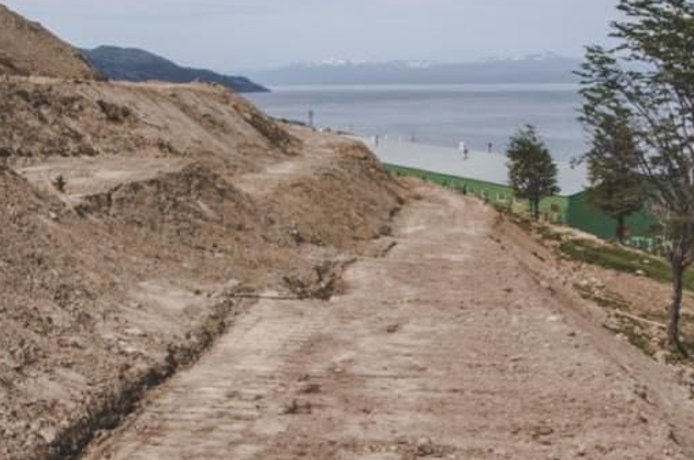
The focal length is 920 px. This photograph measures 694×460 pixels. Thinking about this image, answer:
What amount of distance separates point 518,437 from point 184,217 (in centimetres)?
1262

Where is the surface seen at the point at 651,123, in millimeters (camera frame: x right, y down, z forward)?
(8801, -3099, 27014)

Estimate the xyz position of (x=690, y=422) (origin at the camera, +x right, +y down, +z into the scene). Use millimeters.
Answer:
(6266, 3499, 17332)

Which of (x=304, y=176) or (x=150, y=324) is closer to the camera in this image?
(x=150, y=324)

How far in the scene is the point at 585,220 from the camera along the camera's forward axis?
61.7 metres

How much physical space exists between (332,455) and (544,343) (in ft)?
22.8

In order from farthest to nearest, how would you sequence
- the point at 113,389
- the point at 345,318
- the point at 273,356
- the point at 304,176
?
the point at 304,176, the point at 345,318, the point at 273,356, the point at 113,389

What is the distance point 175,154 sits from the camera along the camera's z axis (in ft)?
110

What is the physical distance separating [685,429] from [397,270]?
37.9 feet

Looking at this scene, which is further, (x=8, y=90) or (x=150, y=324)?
(x=8, y=90)

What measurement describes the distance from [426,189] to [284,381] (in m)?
41.2

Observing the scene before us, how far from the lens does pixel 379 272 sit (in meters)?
25.7

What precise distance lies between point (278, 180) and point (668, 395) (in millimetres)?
18098

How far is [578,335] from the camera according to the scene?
771 inches

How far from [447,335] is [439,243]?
1493 centimetres

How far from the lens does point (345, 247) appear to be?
2969cm

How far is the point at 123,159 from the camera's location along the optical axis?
28.4 metres

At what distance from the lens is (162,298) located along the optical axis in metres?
18.7

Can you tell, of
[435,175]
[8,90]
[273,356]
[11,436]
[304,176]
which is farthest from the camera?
[435,175]

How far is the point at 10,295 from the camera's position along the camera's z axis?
15.5 metres

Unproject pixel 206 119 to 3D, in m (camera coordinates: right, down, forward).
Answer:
(-6.41, -5.03, 41.61)

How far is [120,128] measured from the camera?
3266cm

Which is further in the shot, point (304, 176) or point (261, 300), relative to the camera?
point (304, 176)
